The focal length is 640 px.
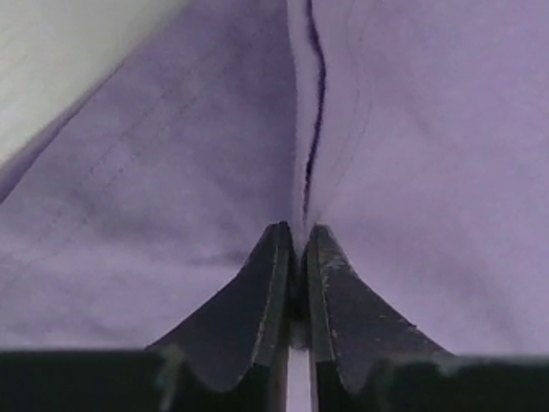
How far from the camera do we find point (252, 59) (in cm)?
16.5

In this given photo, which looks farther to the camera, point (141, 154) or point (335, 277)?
point (141, 154)

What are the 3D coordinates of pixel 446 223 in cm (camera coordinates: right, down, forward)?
(5.5, 0.5, 20.1)

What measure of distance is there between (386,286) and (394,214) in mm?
26

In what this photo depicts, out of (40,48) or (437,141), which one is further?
(437,141)

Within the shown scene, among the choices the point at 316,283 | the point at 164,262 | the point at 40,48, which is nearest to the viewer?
the point at 316,283

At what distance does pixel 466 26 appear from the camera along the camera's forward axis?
0.172m

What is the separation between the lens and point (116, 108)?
16.5cm

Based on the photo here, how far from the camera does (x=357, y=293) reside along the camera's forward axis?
0.101 metres

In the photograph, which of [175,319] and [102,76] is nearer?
[102,76]

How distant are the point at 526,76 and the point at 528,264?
0.228 ft

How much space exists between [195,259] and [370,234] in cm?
5.2

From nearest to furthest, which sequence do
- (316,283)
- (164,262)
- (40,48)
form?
(316,283) → (40,48) → (164,262)

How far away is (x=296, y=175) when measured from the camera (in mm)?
180

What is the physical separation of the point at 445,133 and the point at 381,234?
3.6 centimetres

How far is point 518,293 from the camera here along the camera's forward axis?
0.734 ft

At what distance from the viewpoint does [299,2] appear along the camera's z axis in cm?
16.0

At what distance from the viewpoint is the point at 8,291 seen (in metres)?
0.177

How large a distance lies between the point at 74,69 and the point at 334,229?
84 millimetres

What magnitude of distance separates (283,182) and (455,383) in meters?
0.149

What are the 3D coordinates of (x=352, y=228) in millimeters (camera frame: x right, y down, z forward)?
(23, 6, 191)

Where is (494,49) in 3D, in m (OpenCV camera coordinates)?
(0.062, -0.044, 0.177)

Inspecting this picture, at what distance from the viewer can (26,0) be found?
0.150 m
